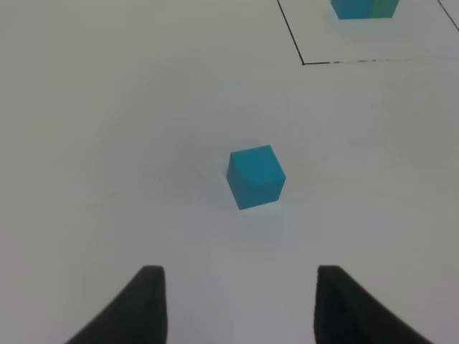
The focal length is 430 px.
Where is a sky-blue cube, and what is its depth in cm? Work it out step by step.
Pixel: (255, 175)
Endpoints: (248, 149), (262, 203)
Apparent span = sqrt((262 - 248)^2 + (203 - 149)^2) = 56 px
Physical span: about 5.3 cm
Distance from the camera = focal length * physical span / apparent span = 430 * 5.3 / 56 = 40.7 cm
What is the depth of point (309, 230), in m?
0.398
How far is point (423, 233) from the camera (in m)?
0.409
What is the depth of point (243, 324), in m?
0.339
